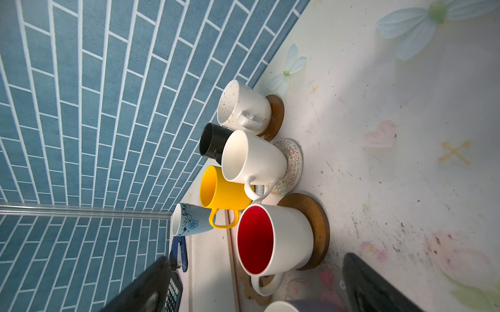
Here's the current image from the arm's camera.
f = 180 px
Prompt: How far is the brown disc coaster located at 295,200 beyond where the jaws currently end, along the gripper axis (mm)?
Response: 174

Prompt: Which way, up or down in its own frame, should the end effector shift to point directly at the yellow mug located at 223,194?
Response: down

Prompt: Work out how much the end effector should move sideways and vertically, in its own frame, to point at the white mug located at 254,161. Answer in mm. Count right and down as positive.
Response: [+3, +32]

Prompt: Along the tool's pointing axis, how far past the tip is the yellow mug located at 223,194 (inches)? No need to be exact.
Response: 9

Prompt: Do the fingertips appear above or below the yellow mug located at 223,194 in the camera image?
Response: below

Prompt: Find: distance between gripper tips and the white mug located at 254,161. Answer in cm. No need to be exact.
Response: 18

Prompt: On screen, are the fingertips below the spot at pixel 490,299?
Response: no

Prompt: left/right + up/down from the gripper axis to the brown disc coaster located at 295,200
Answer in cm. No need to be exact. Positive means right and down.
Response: [+7, +10]

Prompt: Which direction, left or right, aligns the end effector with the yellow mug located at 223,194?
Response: left

